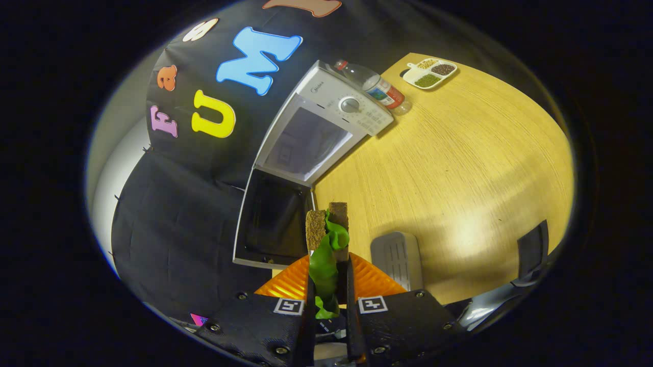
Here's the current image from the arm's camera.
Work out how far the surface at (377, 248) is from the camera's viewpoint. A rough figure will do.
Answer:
~0.25 m.
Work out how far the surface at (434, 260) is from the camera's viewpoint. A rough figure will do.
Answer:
~0.22 m.
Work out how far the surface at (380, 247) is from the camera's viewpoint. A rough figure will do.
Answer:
~0.24 m.
